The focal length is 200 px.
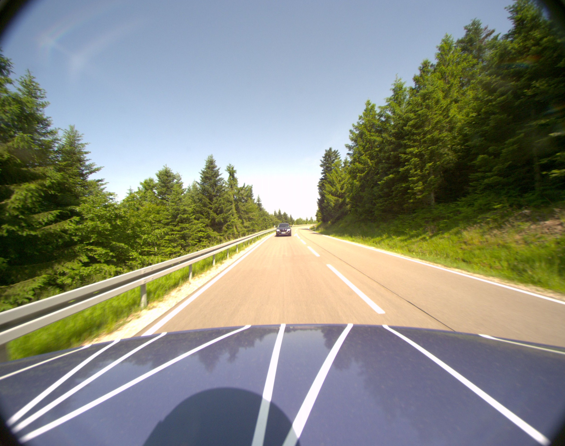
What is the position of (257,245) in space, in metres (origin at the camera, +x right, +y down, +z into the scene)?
(-2.05, 1.64, 15.66)

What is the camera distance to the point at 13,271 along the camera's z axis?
26.1ft

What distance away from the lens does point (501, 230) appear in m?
8.14

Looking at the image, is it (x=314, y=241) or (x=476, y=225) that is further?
(x=314, y=241)

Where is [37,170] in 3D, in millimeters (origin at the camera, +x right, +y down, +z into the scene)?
(-12687, -2827, 10223)

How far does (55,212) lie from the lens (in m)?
10.4

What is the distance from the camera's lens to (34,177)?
9.00 meters

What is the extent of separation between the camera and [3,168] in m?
9.12

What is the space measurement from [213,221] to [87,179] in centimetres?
1549

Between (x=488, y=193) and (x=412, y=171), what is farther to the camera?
(x=412, y=171)

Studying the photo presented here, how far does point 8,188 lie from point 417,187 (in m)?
20.8

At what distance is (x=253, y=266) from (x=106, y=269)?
6.88 metres

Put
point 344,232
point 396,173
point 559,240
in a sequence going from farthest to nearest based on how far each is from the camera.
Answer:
1. point 344,232
2. point 396,173
3. point 559,240

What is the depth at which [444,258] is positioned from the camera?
884 cm

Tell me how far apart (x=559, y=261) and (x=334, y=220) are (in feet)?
97.4

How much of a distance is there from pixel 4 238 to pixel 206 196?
72.7ft

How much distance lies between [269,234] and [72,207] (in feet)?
75.1

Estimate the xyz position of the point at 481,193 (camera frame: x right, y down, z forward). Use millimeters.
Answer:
(10740, -1719, 10764)

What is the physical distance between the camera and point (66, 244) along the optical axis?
990 centimetres

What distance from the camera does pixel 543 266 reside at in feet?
19.0

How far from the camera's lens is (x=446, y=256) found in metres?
8.84

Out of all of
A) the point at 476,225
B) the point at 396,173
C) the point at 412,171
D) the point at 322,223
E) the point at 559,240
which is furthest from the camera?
the point at 322,223

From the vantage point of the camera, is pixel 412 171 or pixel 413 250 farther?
pixel 412 171
